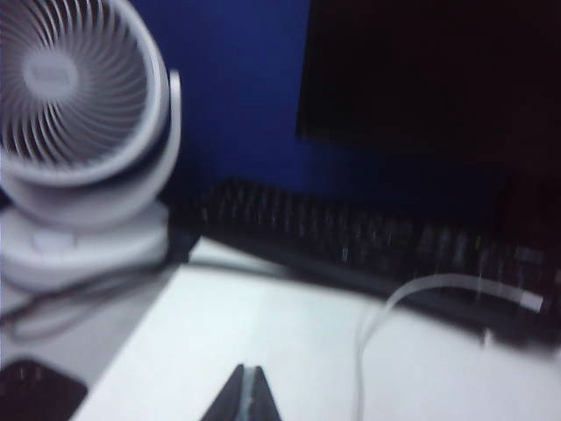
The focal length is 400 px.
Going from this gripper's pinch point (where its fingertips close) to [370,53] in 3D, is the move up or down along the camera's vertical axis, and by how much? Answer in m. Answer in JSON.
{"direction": "up", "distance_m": 0.196}

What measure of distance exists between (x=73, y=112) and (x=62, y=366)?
23.7cm

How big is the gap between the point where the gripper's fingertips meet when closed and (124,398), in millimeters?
235

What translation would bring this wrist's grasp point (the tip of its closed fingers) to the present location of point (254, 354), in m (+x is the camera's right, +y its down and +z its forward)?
(-0.019, 0.081, 0.237)

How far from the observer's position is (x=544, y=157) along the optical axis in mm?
413

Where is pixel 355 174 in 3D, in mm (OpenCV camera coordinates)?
(101, -55, 594)

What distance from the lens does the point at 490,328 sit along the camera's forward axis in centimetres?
38.1

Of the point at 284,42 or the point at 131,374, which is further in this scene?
the point at 284,42

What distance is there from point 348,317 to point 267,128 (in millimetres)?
314

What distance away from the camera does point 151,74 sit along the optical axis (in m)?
0.391

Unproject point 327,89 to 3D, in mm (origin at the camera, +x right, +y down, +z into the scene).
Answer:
(42, -129, 423)

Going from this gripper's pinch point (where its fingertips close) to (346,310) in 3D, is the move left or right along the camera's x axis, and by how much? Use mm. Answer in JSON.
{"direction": "right", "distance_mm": 68}

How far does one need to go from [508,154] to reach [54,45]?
46.4 cm

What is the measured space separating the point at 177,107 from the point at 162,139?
4.4 centimetres

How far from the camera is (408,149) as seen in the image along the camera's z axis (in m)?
0.437

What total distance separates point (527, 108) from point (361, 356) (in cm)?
29.0

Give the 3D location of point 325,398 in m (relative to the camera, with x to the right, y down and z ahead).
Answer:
(0.028, 0.141, 0.302)

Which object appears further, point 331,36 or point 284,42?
point 284,42

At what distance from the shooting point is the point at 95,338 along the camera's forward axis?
37.9 centimetres

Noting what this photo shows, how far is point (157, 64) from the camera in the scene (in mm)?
391

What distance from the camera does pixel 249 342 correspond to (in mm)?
344

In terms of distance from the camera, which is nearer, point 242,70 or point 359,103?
point 359,103

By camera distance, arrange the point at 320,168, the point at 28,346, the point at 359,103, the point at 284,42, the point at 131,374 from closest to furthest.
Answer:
1. the point at 131,374
2. the point at 28,346
3. the point at 359,103
4. the point at 284,42
5. the point at 320,168

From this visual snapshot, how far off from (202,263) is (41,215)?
0.648 feet

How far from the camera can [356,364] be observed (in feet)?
1.102

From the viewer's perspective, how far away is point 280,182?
0.621 metres

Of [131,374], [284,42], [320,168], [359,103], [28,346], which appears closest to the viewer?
[131,374]
